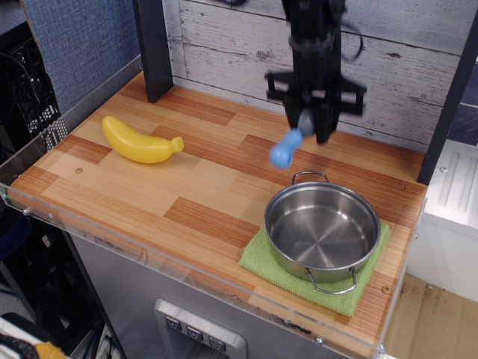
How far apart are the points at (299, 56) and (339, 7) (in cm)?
5.3
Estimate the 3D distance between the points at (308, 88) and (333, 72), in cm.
3.2
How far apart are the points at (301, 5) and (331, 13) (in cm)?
2.6
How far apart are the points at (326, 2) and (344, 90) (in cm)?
8.0
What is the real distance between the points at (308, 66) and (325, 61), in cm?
1.6
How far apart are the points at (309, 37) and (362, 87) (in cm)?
6.9
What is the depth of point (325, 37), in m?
0.395
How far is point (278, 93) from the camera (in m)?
0.462
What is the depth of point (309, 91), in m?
0.428
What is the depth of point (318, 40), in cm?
39.1
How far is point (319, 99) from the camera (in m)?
0.444
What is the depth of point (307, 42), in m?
0.397
